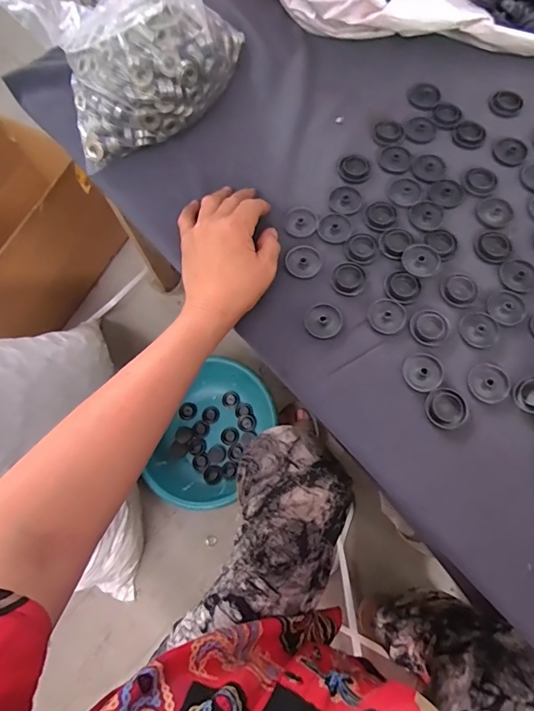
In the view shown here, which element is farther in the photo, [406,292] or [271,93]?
[271,93]

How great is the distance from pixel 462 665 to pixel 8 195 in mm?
1196

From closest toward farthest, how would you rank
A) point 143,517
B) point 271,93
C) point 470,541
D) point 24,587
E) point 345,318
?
point 24,587 < point 470,541 < point 345,318 < point 271,93 < point 143,517

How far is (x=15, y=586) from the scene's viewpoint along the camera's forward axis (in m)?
0.241

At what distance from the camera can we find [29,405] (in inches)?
23.61

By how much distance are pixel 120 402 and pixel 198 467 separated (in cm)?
55.6

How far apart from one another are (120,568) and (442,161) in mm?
735

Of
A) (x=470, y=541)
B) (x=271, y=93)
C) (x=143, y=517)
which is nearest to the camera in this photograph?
(x=470, y=541)

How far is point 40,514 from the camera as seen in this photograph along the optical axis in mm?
262

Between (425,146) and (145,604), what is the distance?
0.815m

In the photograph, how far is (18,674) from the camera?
0.707 ft

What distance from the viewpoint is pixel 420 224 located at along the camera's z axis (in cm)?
43.0

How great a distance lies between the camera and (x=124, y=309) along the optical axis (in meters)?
0.970

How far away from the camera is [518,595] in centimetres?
32.7

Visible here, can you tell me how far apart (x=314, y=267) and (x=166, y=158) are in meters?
0.214

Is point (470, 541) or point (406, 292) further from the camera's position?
point (406, 292)

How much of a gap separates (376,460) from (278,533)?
11.3 cm

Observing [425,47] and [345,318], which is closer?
[345,318]

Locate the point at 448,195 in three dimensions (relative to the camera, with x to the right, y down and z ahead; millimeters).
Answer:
(182, -160, 440)

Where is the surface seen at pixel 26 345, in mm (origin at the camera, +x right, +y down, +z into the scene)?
(-383, -16, 701)

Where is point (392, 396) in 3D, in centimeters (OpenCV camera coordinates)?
(10.8, 3.5, 37.8)

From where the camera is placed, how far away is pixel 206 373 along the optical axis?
35.17 inches

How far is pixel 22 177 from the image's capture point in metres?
1.036
